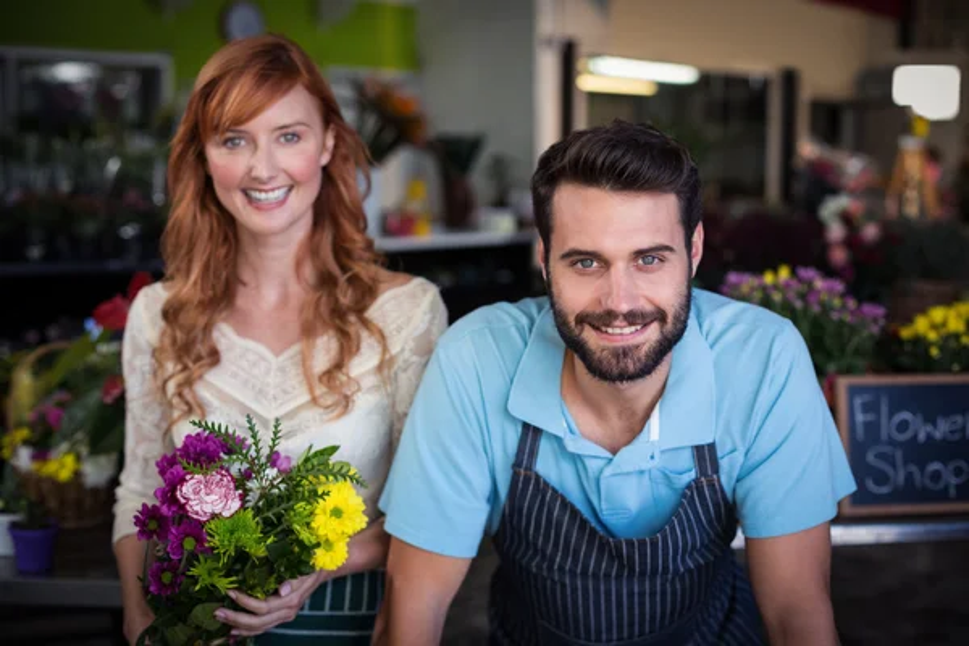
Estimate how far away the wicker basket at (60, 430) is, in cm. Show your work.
Edge pixels: (66, 341), (65, 527)
Actual span ≈ 37.3 cm
Span in pixels = √((66 − 65)² + (527 − 341)²) = 186 px
Focal length ≈ 1120 px
Distance = focal length × actual span ÷ span in pixels = 1120 × 37.3 ÷ 186 = 224.6 cm
